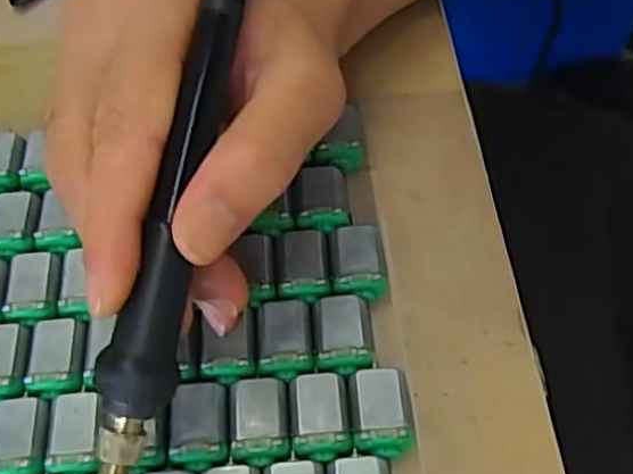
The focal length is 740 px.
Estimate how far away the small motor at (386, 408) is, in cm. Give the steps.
Endpoints: (384, 368), (384, 458)
Actual size ≈ 2.9 cm
Apparent size = 458 - 368 = 90 px
Depth = focal length × actual size / apparent size = 740 × 2.9 / 90 = 23.8 cm
